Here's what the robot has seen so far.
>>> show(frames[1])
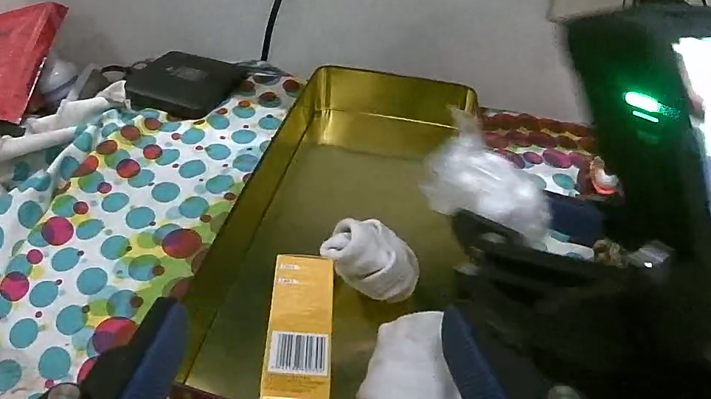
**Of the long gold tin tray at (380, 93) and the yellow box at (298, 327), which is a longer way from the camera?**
the long gold tin tray

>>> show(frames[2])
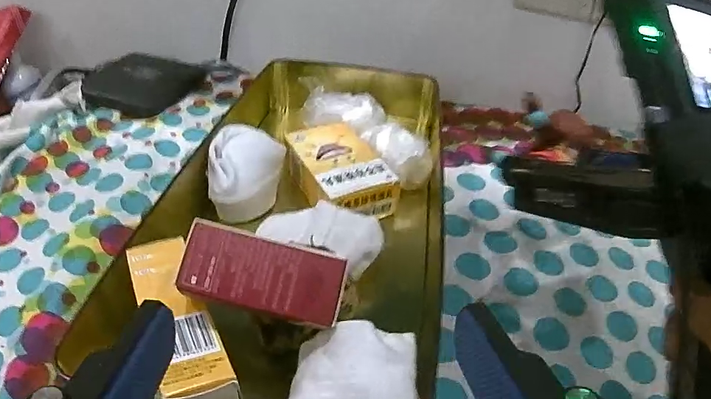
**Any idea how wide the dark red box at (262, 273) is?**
2.7 centimetres

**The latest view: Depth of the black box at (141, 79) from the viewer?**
45.3 centimetres

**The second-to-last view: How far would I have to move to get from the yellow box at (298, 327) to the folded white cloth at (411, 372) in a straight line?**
5.5 centimetres

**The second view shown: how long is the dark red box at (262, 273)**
6.2 centimetres

